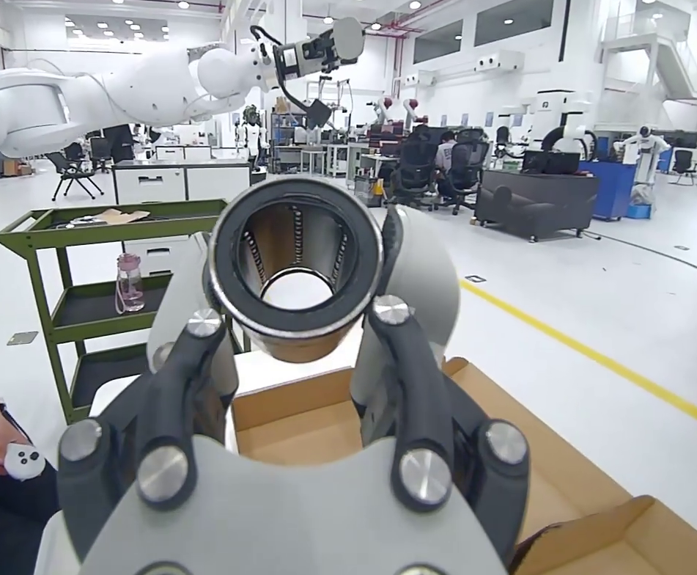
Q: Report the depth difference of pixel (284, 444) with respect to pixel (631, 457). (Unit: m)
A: -0.73 meters
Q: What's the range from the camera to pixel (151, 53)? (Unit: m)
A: 0.47 meters
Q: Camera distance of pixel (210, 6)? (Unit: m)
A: 5.57 meters
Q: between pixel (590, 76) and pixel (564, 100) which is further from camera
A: Pixel (590, 76)
